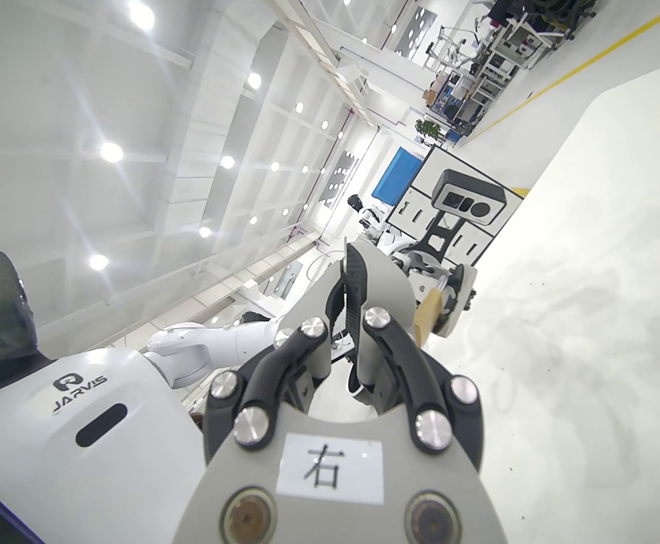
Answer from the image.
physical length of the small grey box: 3 inches
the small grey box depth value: 10 inches
